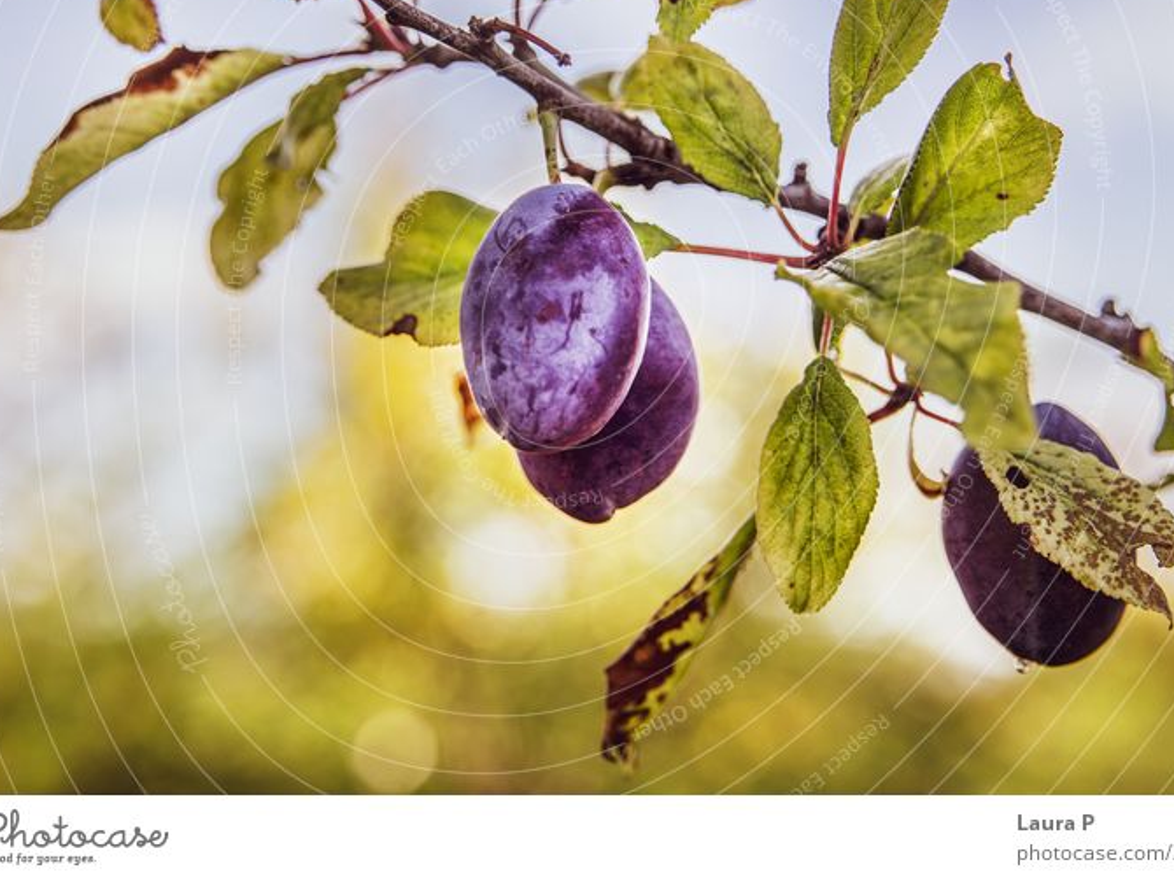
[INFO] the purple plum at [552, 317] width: 0.03 m
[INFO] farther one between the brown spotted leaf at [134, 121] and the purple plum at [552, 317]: the brown spotted leaf
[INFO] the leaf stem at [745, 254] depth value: 0.25 m
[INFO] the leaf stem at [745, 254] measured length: 0.02 m
